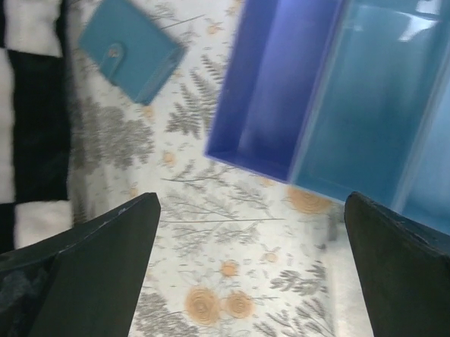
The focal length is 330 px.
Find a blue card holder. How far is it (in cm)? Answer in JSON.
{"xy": [136, 54], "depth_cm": 33.4}
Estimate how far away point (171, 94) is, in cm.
34.9
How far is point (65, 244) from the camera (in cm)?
8.5
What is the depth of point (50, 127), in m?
0.33
